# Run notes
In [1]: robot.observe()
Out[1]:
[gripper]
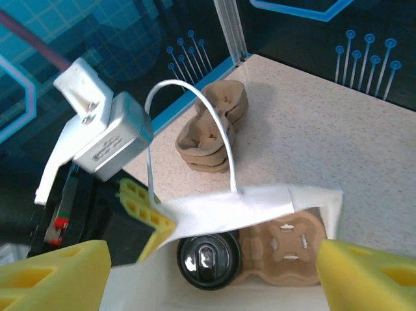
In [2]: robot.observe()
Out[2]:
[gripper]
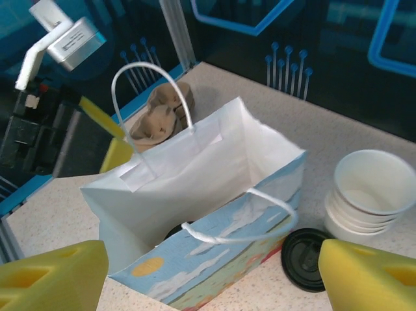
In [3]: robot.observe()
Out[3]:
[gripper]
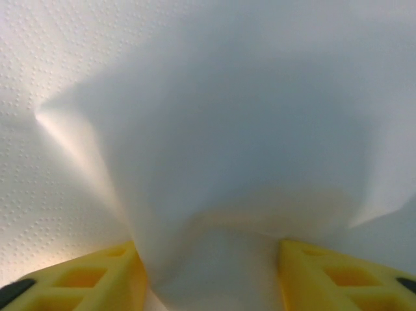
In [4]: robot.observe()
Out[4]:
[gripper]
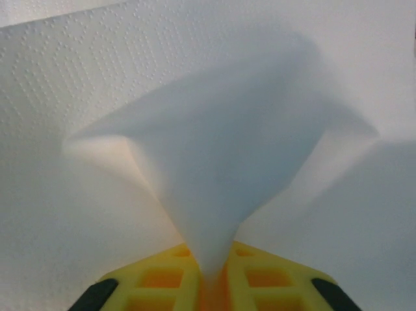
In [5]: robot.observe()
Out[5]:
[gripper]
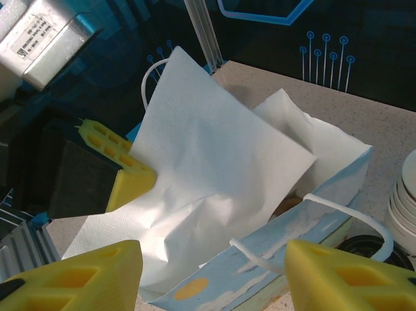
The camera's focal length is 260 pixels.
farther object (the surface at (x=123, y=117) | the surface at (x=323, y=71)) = surface at (x=123, y=117)
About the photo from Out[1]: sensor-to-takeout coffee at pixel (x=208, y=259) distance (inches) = 13.1
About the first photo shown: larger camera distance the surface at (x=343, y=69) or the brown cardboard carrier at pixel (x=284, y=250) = surface at (x=343, y=69)
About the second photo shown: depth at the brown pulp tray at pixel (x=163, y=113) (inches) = 22.8
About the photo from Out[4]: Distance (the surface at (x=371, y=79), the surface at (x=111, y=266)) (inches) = 5.7
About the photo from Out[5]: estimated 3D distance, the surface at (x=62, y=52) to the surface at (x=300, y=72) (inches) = 24.5
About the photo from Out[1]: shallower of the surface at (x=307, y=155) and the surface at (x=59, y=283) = surface at (x=59, y=283)
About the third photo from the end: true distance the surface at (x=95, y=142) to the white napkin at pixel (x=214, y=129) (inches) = 1.5
